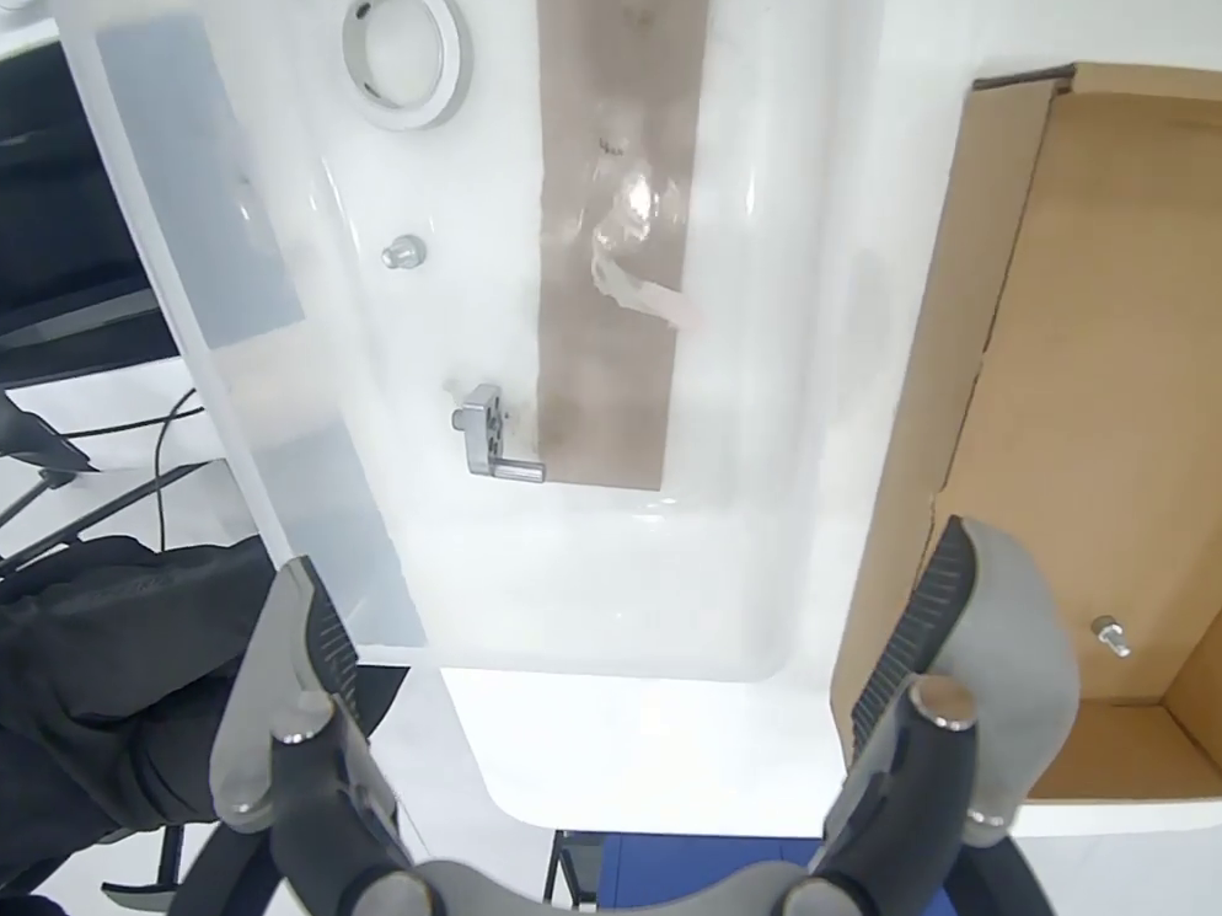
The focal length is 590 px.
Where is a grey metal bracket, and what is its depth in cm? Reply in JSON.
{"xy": [491, 434], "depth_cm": 27.1}
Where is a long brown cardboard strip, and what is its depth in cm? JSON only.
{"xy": [625, 89], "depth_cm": 20.7}
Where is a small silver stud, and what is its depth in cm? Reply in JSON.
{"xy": [403, 253], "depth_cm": 23.6}
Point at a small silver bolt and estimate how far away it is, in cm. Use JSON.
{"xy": [1110, 635], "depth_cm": 31.0}
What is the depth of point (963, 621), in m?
0.086
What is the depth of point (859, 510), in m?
0.297
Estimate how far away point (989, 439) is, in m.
0.263
